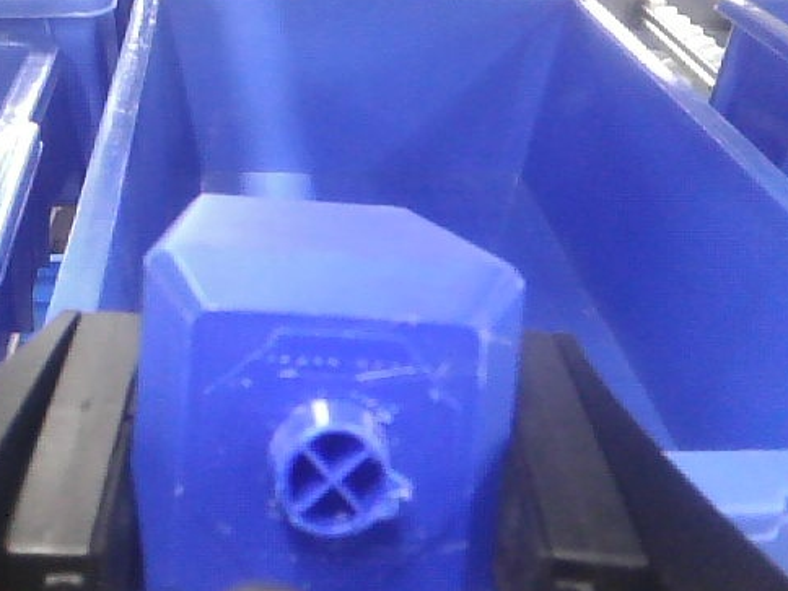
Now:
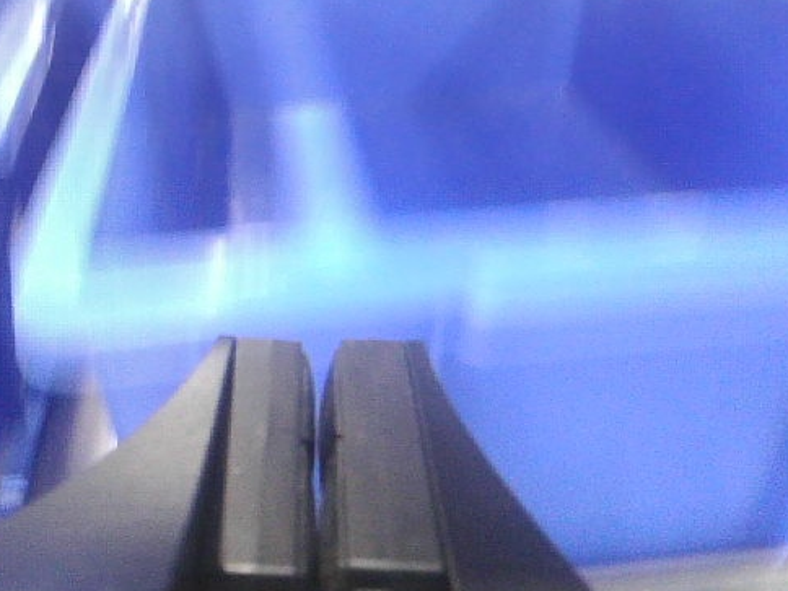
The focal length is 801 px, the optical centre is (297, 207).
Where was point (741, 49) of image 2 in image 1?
[673, 192]
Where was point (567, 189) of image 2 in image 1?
hidden
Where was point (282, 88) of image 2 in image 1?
[255, 155]
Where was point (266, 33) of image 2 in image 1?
[244, 104]
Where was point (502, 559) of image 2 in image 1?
on the gripper
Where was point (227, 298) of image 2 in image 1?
hidden
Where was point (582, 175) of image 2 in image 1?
[526, 270]
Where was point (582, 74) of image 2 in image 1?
[535, 167]
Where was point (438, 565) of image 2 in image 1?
on the gripper
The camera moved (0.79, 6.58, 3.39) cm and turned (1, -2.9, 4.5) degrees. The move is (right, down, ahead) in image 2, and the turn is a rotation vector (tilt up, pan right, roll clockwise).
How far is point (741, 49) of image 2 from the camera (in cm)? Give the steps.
In image 1: (673, 192)
Lens distortion: small
Without the rotation = (673, 192) rotated by (-1, 2.9, -4.5) degrees = (722, 174)
Shift in y = 174 - 49 = 125 px
Pixels from centre = 174 - 207 = -33 px
Depth = (focal length × move down - pixels from centre × move ahead) / shift = (801 × 6.58 - (-33) × 3.39) / 125 = (5270.58 - (-111.87)) / 125 = 5382.45 / 125 = 43.1 cm
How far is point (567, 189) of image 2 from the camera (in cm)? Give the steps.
In image 1: hidden, so can't triangulate
Depth ≈ 54.9 cm
